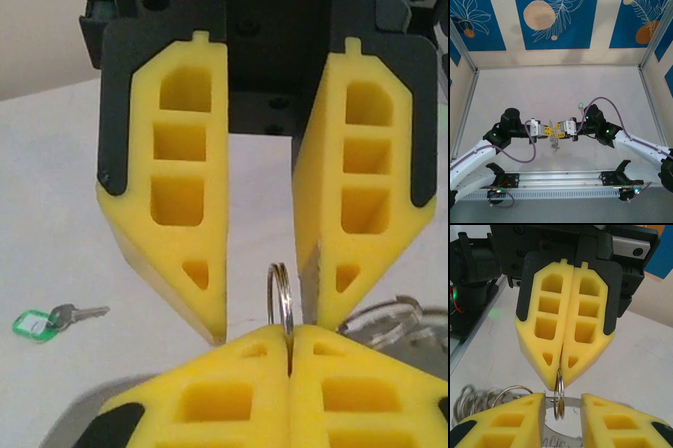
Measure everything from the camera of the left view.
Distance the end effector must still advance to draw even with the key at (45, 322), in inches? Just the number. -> 9.0
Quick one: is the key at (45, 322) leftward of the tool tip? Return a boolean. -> true
